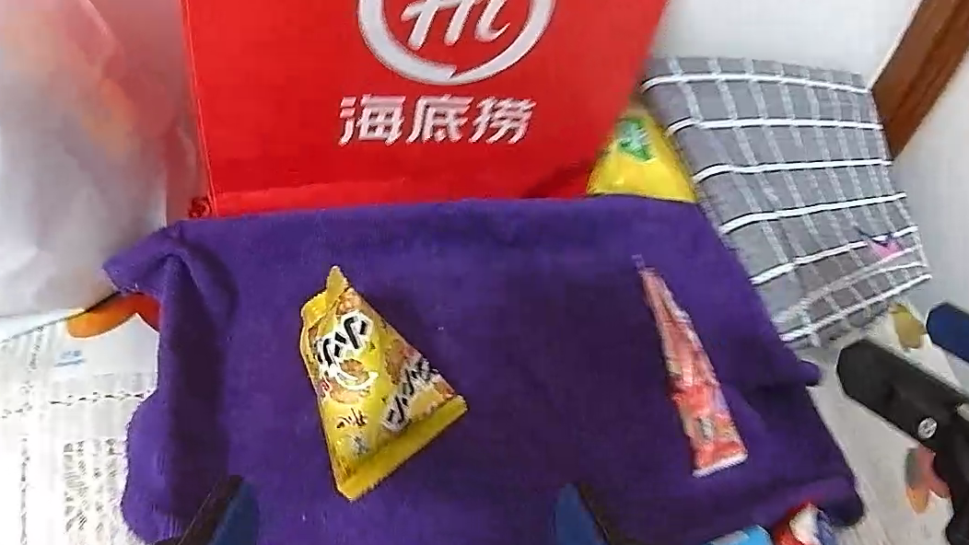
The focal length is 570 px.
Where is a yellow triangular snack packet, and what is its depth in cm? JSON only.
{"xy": [372, 384], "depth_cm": 22.3}
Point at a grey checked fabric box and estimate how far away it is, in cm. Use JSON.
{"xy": [787, 181], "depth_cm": 35.8}
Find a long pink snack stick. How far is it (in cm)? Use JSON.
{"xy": [690, 384], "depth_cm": 27.3}
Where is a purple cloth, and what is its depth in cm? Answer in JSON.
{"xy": [510, 347], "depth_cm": 29.0}
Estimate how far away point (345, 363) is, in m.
0.223
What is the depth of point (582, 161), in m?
0.303
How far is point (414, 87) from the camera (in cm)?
23.9
